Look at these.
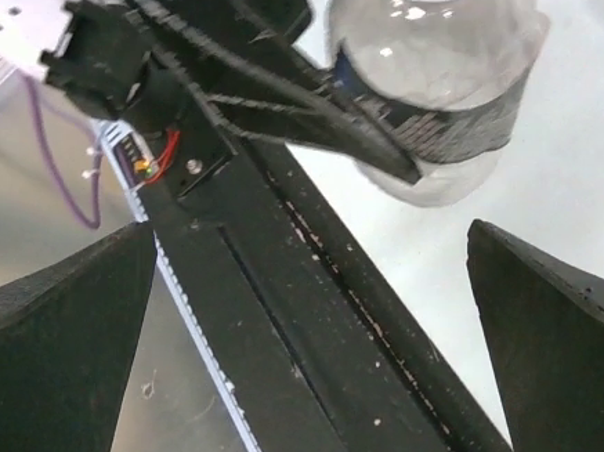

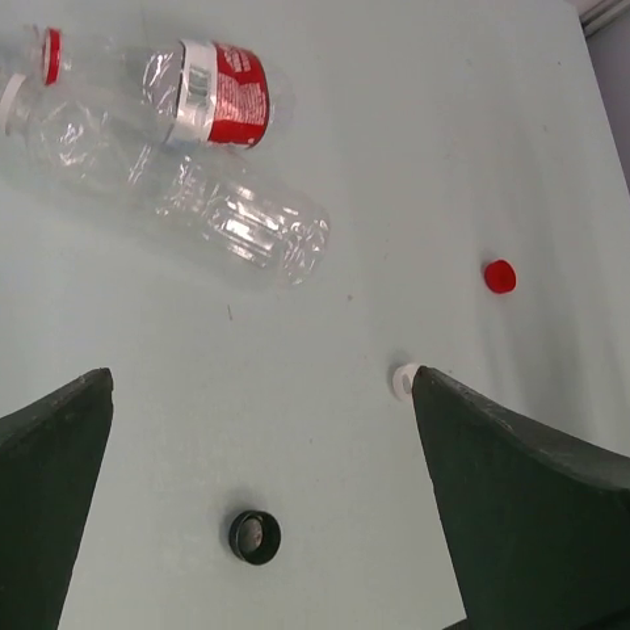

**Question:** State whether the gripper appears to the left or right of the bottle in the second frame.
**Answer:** right

